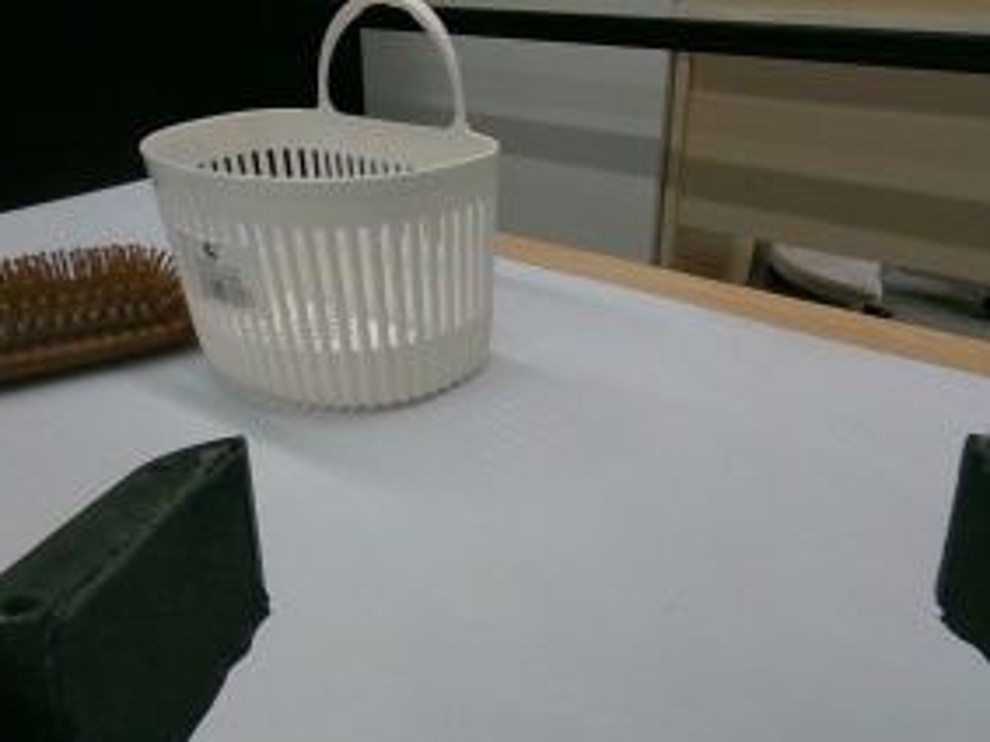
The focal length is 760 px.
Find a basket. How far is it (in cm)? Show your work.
Location: (327, 264)
Edges: (179, 266), (499, 164)
Size in the image = √((499 - 179)² + (266 - 164)²) = 336 px
Physical size ≈ 13.8 cm
Depth = focal length · physical size / size in the image = 760 · 13.8 / 336 = 31.2 cm
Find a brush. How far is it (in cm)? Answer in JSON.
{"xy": [40, 313], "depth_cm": 36.1}
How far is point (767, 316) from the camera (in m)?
0.472
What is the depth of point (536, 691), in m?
0.203
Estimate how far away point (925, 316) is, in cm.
184.7
